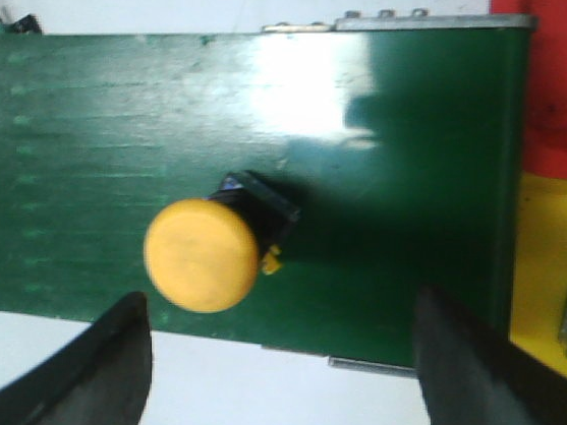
How far away from the viewer does the spot at (429, 407) sit? A rough figure will do. Tell me briefly.
About 11 centimetres.
Between the spot at (364, 34) and the spot at (167, 329), which is at greater depth? Answer in a sentence.
That's the spot at (167, 329).
In this image, which is closer: the spot at (86, 101) or the spot at (204, 12)? Tell me briefly.
the spot at (86, 101)
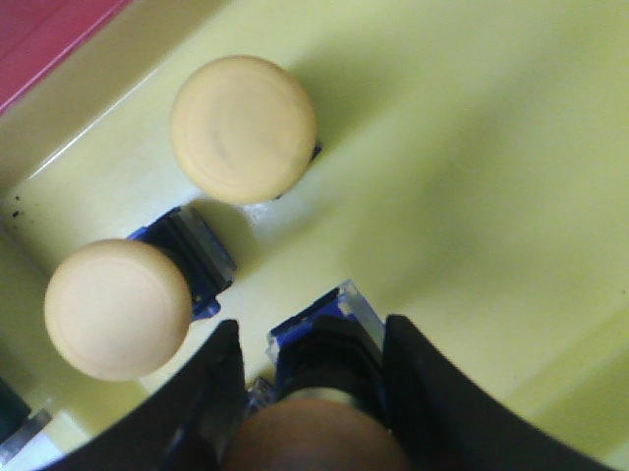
How far away from the viewer does the spot at (528, 147) sit? A rough figure will do. Tell me briefly.
About 20 centimetres.
Between the spot at (269, 351) and the spot at (162, 69), which is at greater depth? Answer in a sentence.
That's the spot at (162, 69).
